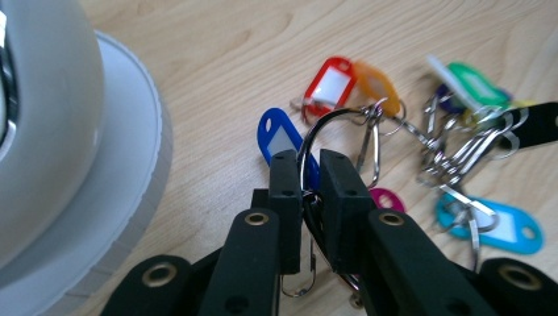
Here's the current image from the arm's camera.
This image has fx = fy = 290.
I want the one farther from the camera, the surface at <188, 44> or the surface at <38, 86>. surface at <188, 44>
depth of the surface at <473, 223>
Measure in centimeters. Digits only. 13.0
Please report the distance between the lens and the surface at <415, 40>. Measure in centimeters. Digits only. 19.0
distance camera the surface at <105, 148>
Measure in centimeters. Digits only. 12.6
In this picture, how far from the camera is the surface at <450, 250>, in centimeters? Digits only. 12.6
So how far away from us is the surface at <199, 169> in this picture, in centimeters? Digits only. 13.8
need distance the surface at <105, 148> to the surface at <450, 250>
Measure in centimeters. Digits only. 16.0
